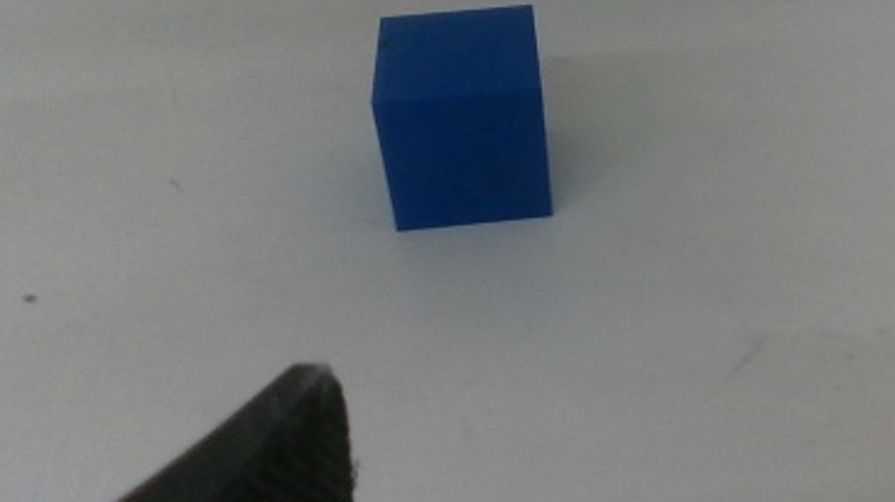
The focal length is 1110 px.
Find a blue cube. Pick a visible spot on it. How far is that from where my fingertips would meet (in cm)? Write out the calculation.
Where the fingertips would meet: at (645, 448), depth ≈ 11.9 cm
Blue cube: at (454, 94), depth ≈ 32.6 cm
Forward = object depth − fingertip depth = 32.6 − 11.9 = 20.7 cm
Right of the fingertips ≈ -4.3 cm
Down from the fingertips ≈ -4.8 cm
Distance = √(forward² + right² + down²) = √(20.7² + (-4.3)² + (-4.8)²) = 21.7 cm
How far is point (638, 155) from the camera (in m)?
0.38
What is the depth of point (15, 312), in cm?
33.3
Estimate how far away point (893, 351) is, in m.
0.30
